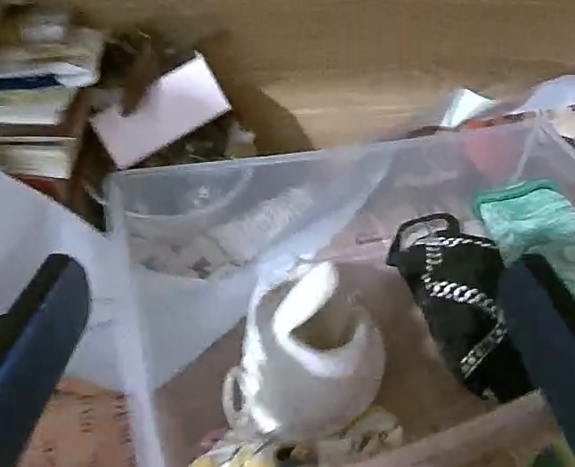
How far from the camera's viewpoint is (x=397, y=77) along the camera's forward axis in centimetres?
38.7

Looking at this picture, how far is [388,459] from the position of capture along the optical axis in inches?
6.39

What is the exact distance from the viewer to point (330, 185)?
0.312 metres

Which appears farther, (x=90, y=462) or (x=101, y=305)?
(x=101, y=305)

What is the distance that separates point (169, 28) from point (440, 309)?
0.232 metres

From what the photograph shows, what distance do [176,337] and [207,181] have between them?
0.264 feet

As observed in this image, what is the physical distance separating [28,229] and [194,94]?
0.113 meters

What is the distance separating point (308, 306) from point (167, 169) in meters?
0.121

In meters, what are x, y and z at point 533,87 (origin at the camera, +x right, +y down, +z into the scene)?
(0.209, -0.116, 0.418)

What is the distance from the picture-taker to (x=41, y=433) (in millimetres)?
226

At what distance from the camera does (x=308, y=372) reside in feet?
0.563

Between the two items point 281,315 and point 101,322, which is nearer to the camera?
point 281,315

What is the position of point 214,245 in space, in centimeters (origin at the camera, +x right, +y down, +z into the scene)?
(-4.0, 0.7, 30.6)

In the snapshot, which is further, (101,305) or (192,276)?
(192,276)

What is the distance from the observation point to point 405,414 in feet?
0.819

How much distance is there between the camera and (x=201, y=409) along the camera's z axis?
0.244 meters

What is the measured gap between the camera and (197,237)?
1.000 ft

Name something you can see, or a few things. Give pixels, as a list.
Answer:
- clear rectangular plastic box [416, 292]
- green knitted glove [559, 257]
